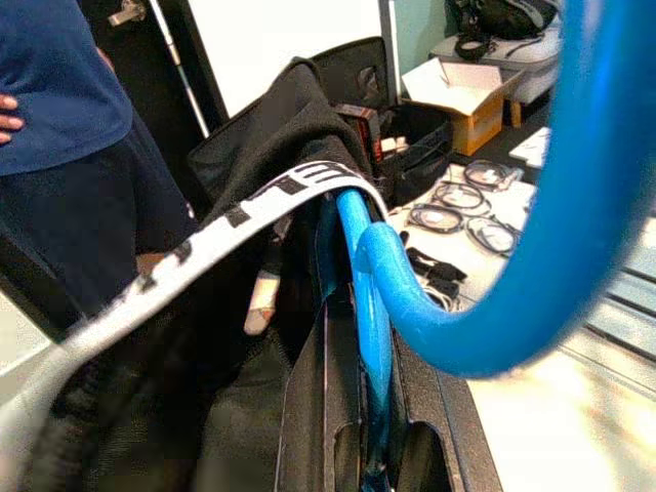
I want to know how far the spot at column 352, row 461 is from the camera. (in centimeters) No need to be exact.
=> 6 centimeters
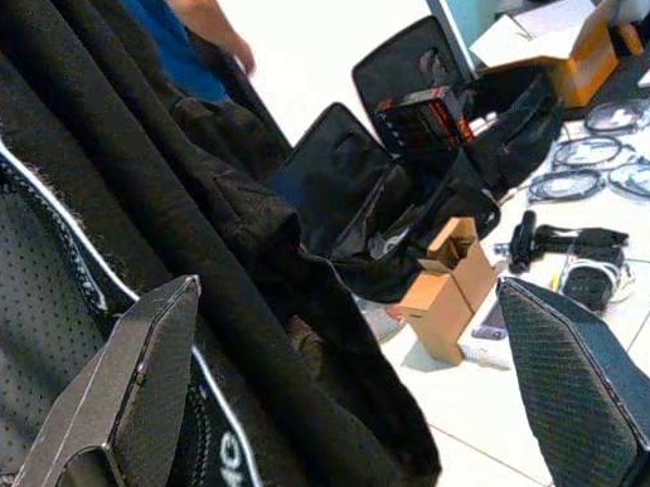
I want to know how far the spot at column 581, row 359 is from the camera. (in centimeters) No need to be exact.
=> 8 centimeters
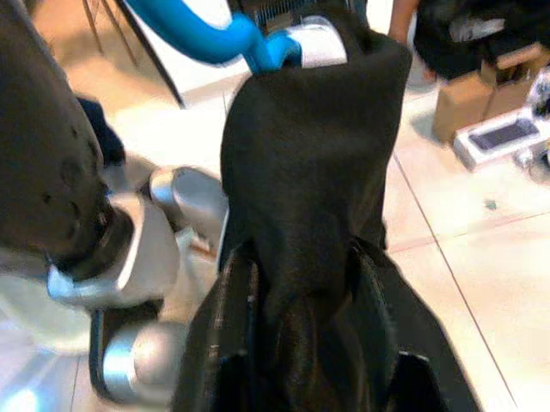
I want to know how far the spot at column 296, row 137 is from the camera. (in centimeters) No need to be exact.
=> 8 centimeters
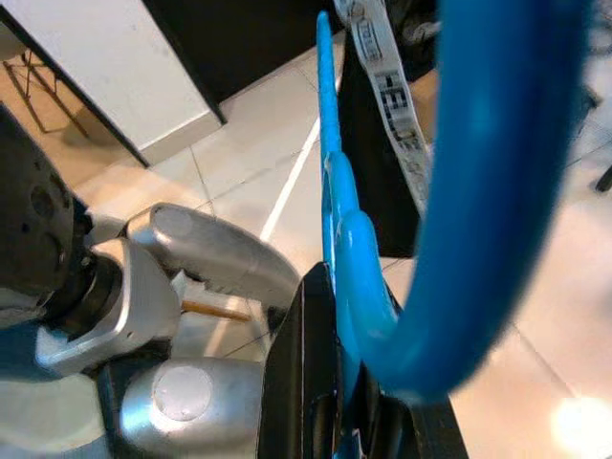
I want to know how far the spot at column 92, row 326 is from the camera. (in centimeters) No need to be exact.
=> 34 centimeters
